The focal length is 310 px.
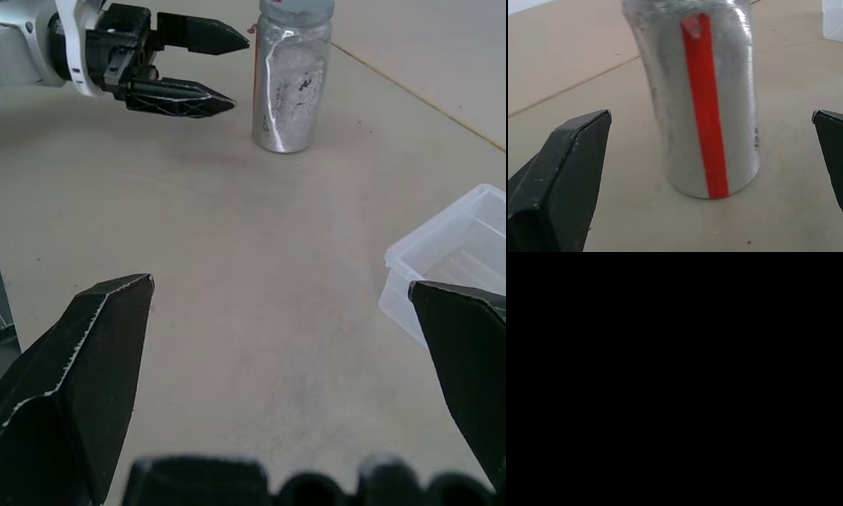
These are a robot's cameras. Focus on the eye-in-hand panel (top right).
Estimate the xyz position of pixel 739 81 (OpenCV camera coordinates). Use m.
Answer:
(0.027, -0.019, 0.125)

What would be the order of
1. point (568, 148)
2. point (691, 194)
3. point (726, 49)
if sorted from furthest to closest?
1. point (691, 194)
2. point (726, 49)
3. point (568, 148)

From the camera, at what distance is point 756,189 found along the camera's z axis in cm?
15.6

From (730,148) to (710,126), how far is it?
1.6 centimetres

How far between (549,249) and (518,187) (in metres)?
0.01

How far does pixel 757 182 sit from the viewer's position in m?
0.16

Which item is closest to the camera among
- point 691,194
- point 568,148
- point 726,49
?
point 568,148

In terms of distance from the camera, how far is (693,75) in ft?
0.39

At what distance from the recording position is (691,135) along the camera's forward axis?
0.441 feet

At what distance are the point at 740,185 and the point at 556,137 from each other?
0.10 m

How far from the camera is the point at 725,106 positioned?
128mm

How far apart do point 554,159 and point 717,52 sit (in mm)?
71

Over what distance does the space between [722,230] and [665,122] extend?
5.5 centimetres

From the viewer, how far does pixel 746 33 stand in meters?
0.12

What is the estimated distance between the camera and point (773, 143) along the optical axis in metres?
0.18

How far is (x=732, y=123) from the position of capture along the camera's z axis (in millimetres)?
133

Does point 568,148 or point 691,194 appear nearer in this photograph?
point 568,148

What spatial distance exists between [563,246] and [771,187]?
4.46 inches

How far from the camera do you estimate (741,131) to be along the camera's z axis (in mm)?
138

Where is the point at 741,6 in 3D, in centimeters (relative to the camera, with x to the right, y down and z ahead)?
(2.4, -4.4, 11.0)

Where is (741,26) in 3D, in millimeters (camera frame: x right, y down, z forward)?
(25, -37, 113)

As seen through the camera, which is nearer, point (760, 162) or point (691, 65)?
point (691, 65)
